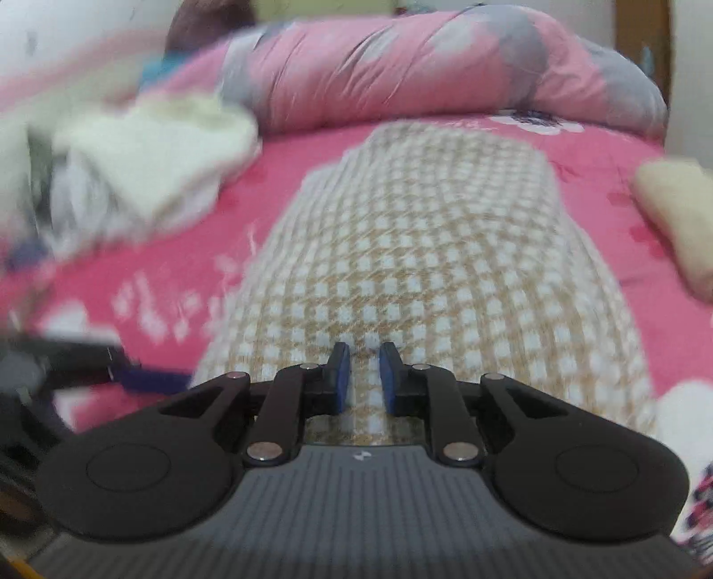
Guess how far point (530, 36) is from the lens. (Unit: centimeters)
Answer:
About 53.5 cm.
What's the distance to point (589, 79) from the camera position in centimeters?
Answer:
About 55.3 cm.
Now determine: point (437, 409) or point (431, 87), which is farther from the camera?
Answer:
Point (431, 87).
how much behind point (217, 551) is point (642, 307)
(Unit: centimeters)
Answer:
About 18.2 cm.
